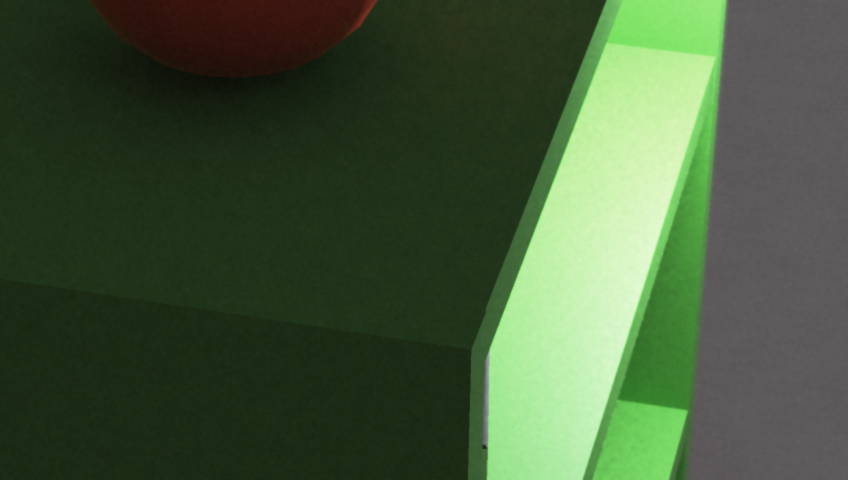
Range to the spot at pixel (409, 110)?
About 67.4 cm.

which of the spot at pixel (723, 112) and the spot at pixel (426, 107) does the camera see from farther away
The spot at pixel (723, 112).

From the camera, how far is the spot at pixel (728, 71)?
About 327.9 cm.

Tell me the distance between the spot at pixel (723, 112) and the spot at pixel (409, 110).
About 255.4 cm.

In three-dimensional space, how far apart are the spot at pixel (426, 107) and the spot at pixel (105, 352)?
About 10.6 cm.

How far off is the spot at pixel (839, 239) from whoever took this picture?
About 299.2 cm.

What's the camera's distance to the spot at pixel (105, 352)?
About 61.7 cm.

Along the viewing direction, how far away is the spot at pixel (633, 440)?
About 107.6 cm.

